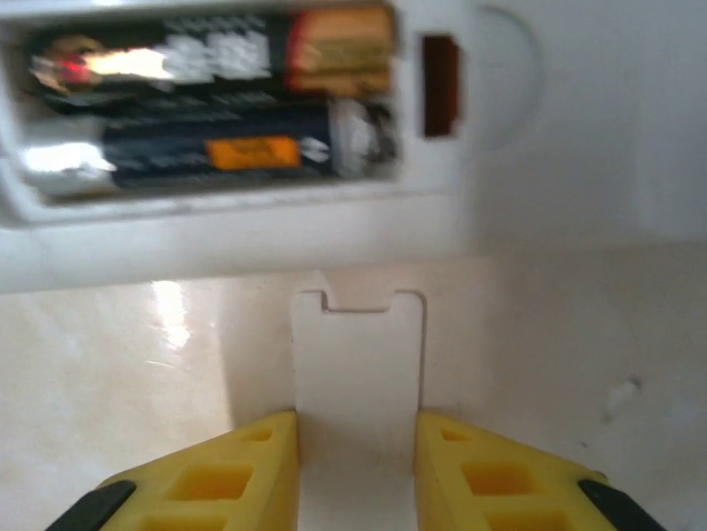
**Question:** Verify: the thin white battery cover at (357, 343) has smaller depth from the camera than the batteries at (221, 152).
**Answer:** No

**Question:** Pick the nearer of the point at (440, 201) and the point at (140, 404).
**Answer:** The point at (440, 201) sits closer.

**Question:** Give the depth of the point at (654, 432) relative to the camera. I need it in mm.
**Answer:** Somewhere near 95 mm.

**Question:** Estimate the distance between the camera and the point at (187, 34). I need it in mm.
**Answer:** 49 mm.

